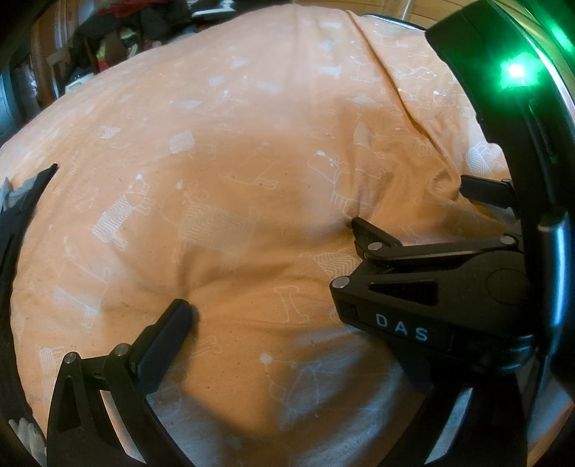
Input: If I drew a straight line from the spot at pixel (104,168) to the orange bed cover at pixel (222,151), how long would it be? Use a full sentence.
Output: The actual distance between the spot at pixel (104,168) and the orange bed cover at pixel (222,151) is close to 4.0 inches.
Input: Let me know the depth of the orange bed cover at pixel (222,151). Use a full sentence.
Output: The z-distance from the camera to the orange bed cover at pixel (222,151) is 5.4 inches.
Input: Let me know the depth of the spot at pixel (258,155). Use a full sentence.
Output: The camera depth at the spot at pixel (258,155) is 5.3 inches.
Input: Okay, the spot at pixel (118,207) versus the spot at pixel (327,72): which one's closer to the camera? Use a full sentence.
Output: In this photo, of the spot at pixel (118,207) and the spot at pixel (327,72), the one closer to the camera is the spot at pixel (118,207).
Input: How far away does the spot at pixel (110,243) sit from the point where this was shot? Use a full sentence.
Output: The estimated depth of the spot at pixel (110,243) from the camera is 3.7 inches.
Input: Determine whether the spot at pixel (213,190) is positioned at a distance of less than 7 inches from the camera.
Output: yes
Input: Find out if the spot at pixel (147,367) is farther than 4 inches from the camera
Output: no
